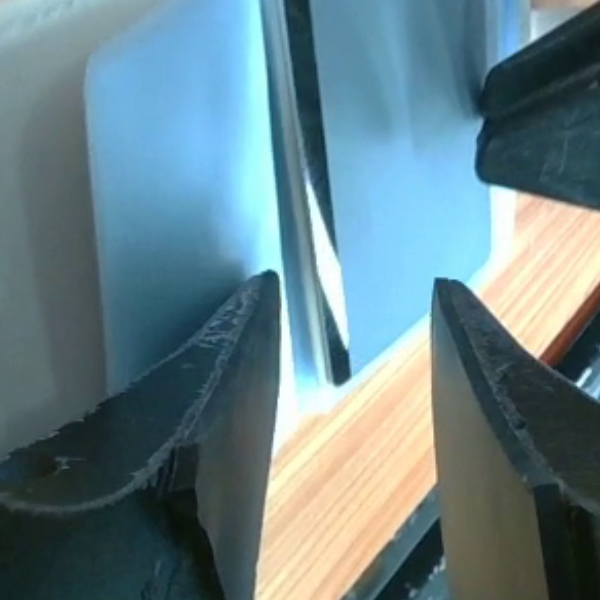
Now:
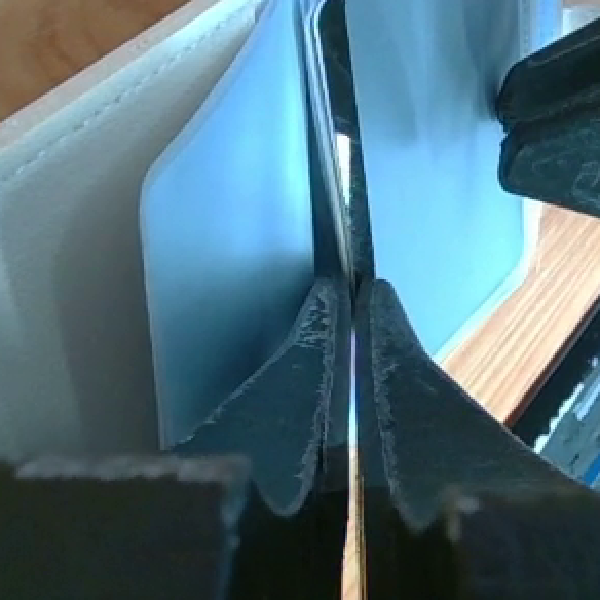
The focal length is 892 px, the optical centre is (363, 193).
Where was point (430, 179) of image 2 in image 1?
[399, 155]
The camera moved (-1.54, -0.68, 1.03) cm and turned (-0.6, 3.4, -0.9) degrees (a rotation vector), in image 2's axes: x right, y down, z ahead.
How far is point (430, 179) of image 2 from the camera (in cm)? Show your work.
Match in image 1: (399, 155)
Lens distortion: small
Corrected for the turn = (399, 155) rotated by (0.6, -3.4, 0.9) degrees = (347, 146)
Disparity in x = 347 − 430 = -83 px
Pixels from centre = 347 − 363 = -16 px
Depth = (focal length × move right − pixels from centre × move ahead) ÷ disparity = (892 × (-1.54) − (-16) × 1.03) ÷ (-83) = (-1373.68 − (-16.48)) ÷ (-83) = -1357.2 ÷ (-83) = 16.4 cm
